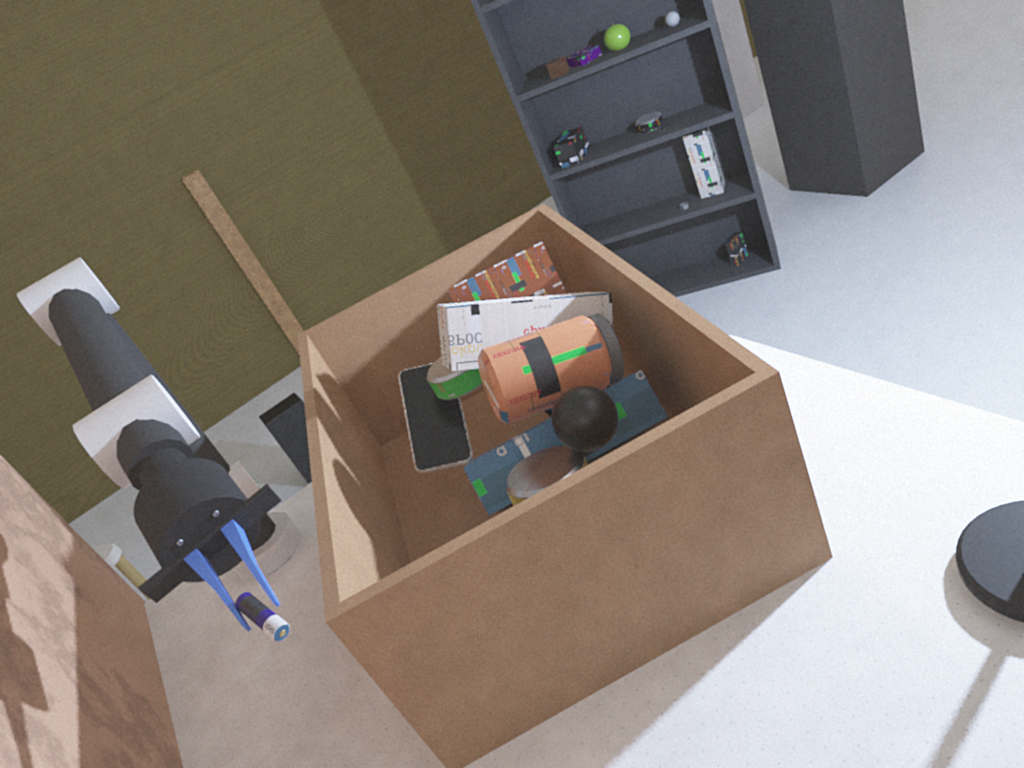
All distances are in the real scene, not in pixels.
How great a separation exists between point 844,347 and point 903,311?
196 mm

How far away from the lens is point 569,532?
24.47 inches

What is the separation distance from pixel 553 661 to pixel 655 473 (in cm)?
19.5

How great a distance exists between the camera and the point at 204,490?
2.058 ft

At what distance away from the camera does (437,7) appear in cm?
343.4

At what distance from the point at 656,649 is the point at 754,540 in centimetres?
13.4

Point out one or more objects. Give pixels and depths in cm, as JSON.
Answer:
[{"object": "jar", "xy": [549, 365], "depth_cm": 79.6}, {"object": "battery", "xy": [262, 616], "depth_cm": 56.4}]

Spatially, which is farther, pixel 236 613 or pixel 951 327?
pixel 951 327

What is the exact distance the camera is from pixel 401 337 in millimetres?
1143

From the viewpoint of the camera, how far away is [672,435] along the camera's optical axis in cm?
60.9

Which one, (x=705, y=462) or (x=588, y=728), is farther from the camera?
(x=588, y=728)

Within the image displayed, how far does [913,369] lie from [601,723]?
5.179 ft

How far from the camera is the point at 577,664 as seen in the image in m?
0.687

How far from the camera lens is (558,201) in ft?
8.326

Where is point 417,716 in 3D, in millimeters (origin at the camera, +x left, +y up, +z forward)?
(80, -281, 661)

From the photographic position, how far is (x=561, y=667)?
2.242 ft

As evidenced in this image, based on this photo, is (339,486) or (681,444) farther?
(339,486)

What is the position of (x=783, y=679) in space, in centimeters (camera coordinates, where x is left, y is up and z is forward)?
(-22.5, -24.4, 64.6)
